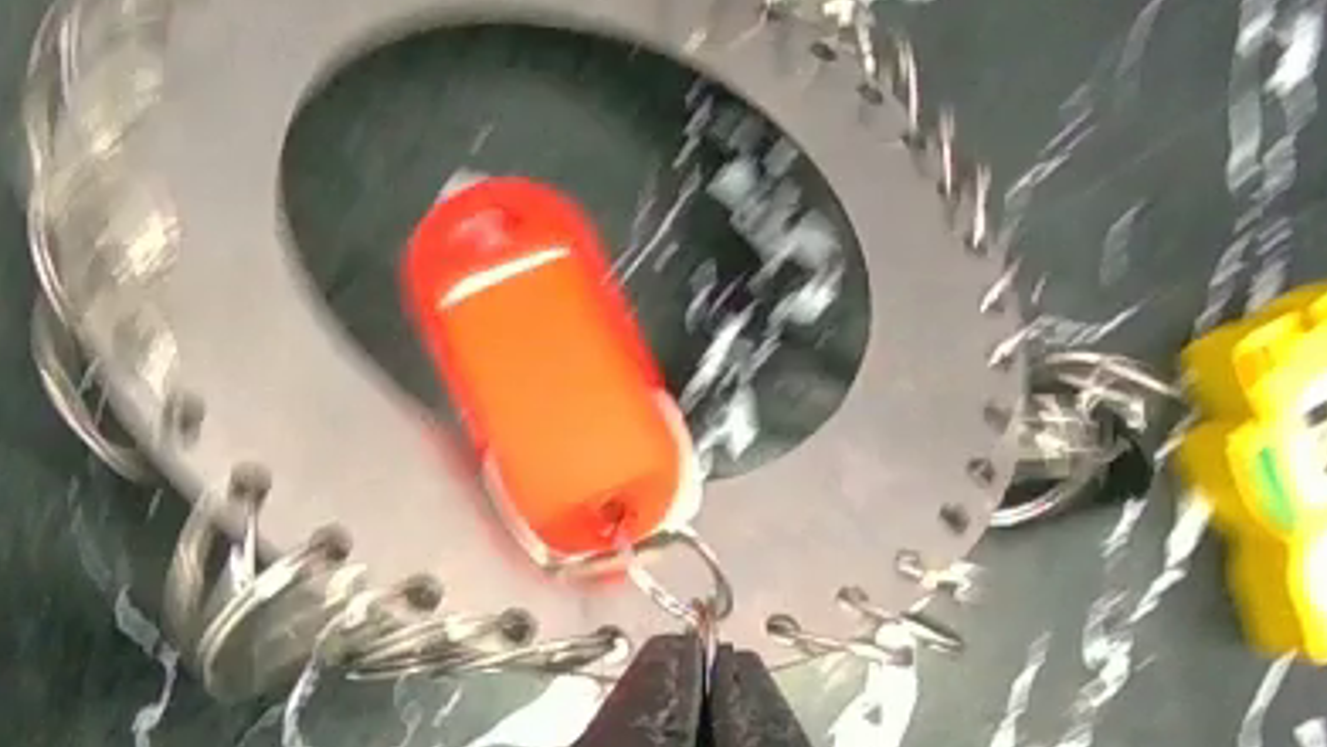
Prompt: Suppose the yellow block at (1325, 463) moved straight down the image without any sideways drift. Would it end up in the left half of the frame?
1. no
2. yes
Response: 1

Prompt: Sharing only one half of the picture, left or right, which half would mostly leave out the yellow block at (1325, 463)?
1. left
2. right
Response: 1

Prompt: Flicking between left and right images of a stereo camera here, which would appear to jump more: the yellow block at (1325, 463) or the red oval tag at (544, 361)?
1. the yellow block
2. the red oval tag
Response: 2

